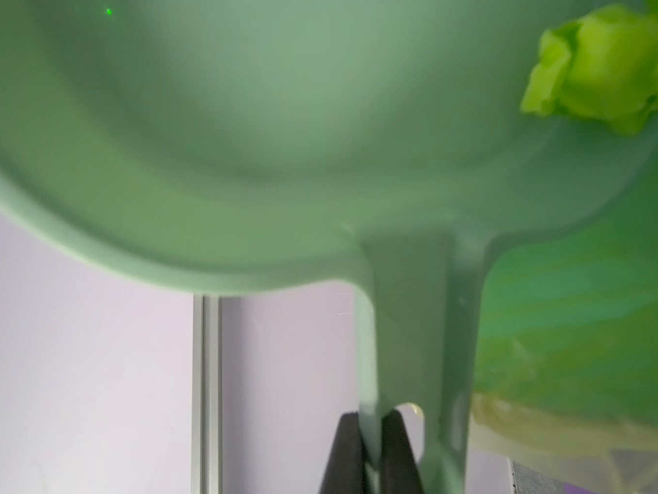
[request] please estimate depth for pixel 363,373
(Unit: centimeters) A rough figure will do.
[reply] Maybe 7 centimeters.
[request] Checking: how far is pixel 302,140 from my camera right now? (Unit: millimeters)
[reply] Its depth is about 68 millimeters.
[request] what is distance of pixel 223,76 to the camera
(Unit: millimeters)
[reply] Somewhere near 64 millimeters.
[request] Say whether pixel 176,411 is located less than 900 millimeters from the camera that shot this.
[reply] yes
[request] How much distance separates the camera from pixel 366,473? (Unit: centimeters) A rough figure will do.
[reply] Looks like 7 centimeters.
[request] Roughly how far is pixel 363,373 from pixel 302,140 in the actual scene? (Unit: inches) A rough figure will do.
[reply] Roughly 2 inches.
